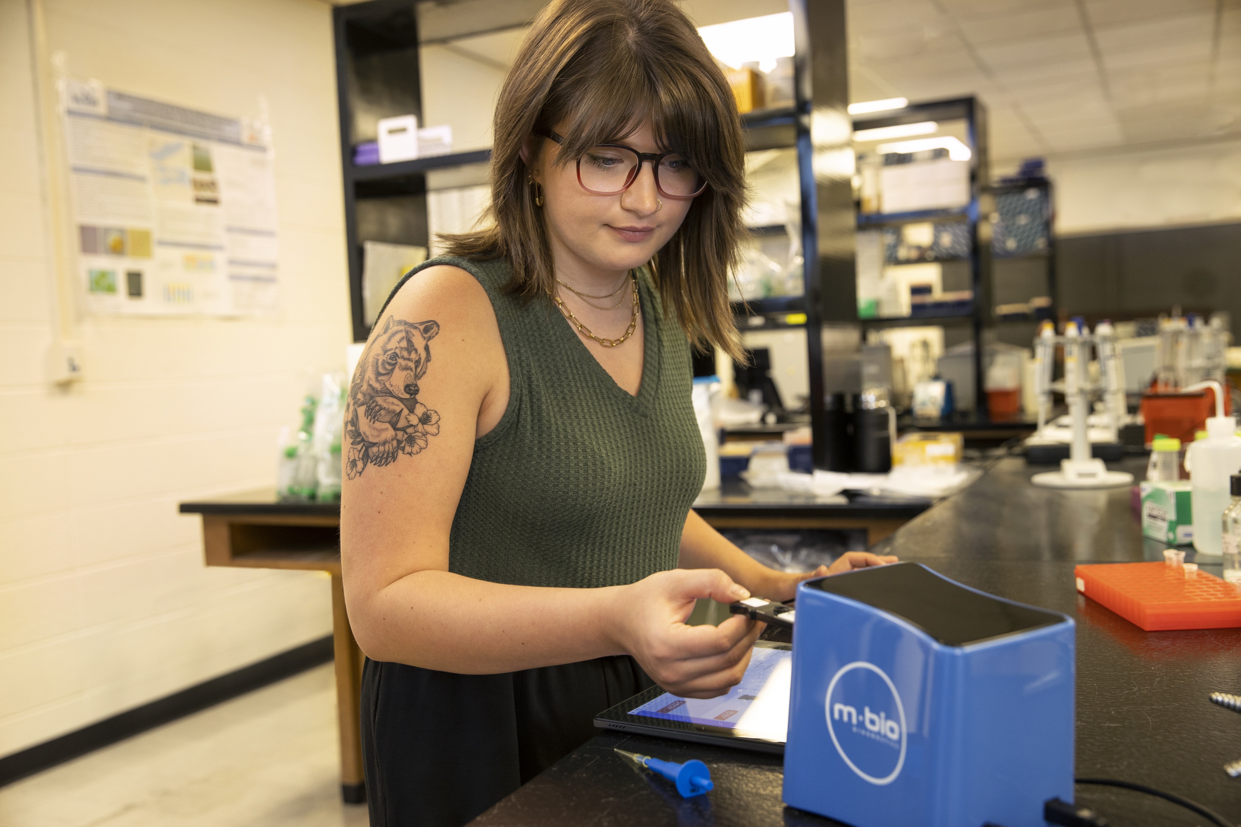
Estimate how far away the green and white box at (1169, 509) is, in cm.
152.5
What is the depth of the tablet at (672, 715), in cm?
84.3
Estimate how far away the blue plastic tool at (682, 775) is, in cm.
70.5
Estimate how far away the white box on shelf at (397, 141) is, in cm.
325.0
